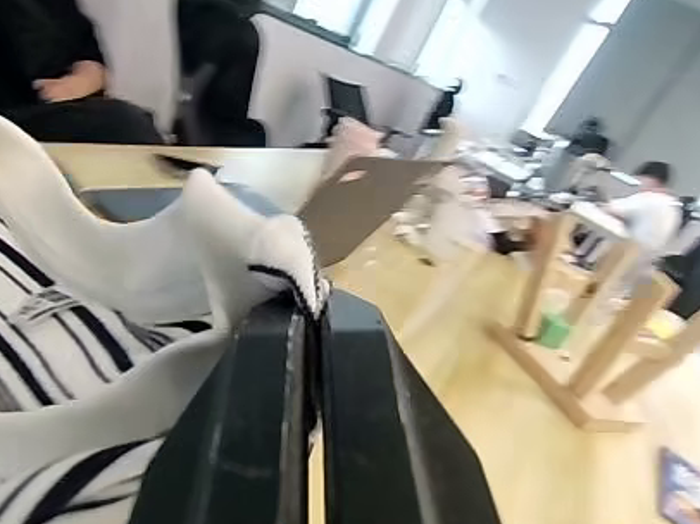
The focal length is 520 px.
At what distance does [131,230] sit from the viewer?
0.447ft

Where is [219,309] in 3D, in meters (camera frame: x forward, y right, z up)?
(0.099, -0.025, -0.009)

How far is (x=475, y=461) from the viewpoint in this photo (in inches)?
2.55

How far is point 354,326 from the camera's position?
0.267ft

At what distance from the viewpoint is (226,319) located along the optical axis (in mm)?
97

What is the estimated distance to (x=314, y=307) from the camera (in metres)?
0.087

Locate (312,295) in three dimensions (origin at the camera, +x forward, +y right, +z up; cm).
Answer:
(8.9, -0.6, -0.6)

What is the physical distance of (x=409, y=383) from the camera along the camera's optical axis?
0.233 feet

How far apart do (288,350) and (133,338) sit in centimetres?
8.9

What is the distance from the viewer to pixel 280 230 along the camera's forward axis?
9.8cm

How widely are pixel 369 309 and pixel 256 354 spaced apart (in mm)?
22

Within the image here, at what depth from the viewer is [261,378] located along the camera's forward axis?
0.069 metres

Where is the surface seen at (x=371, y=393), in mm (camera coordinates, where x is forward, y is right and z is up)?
(68, 3, -17)

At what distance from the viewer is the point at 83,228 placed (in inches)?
5.89
